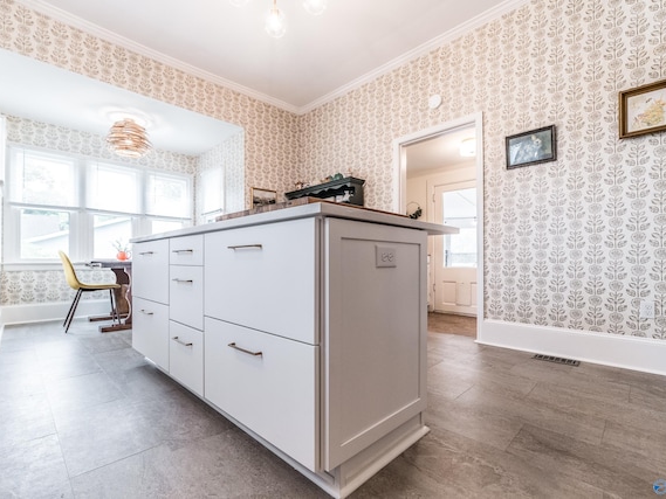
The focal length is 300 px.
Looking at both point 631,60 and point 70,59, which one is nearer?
point 631,60

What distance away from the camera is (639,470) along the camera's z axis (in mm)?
975

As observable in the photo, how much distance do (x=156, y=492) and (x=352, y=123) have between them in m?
3.75

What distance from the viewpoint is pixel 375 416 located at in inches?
38.0

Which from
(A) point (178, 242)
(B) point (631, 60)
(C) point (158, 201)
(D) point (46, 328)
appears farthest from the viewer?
(C) point (158, 201)

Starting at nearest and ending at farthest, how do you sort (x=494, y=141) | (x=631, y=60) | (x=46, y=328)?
(x=631, y=60)
(x=494, y=141)
(x=46, y=328)

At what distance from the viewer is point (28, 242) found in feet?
12.3

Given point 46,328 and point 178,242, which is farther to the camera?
point 46,328

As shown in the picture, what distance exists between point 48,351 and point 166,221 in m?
2.90

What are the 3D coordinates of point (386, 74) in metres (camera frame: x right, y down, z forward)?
(0.61, -1.98, 3.38)

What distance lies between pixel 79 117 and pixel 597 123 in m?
5.31

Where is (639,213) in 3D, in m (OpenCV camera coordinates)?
(2.00, -0.24, 1.96)

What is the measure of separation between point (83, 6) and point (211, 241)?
116 inches

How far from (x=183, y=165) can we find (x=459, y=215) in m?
4.67

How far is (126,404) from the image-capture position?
4.69ft

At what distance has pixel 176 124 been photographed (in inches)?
152

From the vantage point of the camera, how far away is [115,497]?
860 millimetres

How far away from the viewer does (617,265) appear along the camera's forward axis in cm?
203

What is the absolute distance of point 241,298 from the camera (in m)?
1.07

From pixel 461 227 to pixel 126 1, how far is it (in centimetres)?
477

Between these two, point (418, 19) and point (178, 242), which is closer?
point (178, 242)

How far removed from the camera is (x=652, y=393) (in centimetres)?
156

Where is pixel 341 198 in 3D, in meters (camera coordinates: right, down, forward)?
(0.10, -0.62, 3.61)
